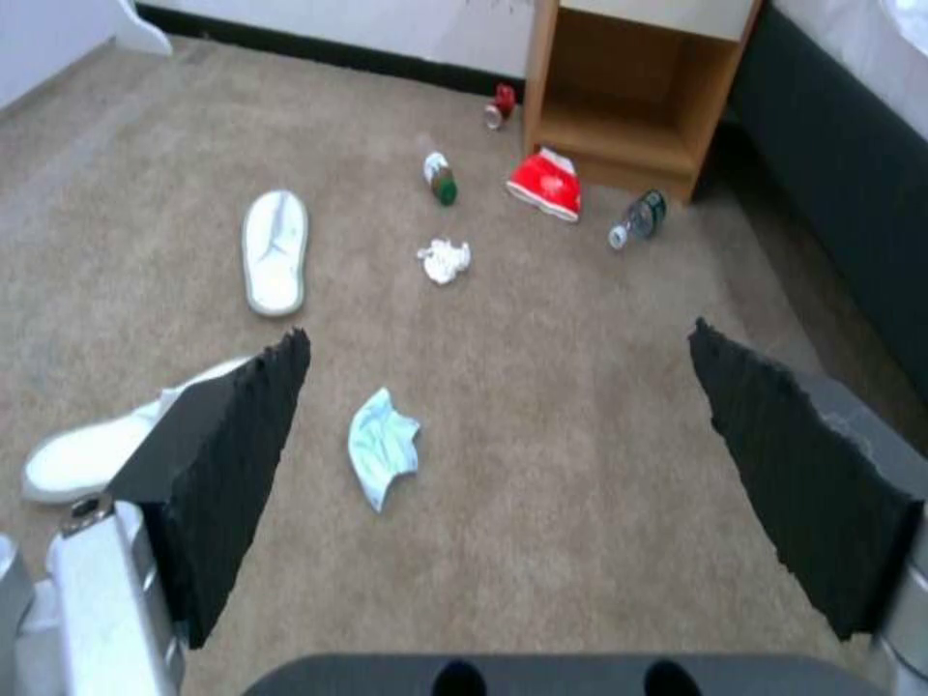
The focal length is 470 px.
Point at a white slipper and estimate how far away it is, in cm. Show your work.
Position in the image: (275, 228)
Edges: (243, 253), (304, 253)
Span in the image = 304 - 243 = 61 px
Actual span ≈ 9.9 cm
Distance = focal length × actual span / span in the image = 470 × 9.9 / 61 = 76.3 cm
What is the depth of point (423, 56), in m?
1.29
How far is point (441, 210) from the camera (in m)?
0.96
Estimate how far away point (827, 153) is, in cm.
73.2
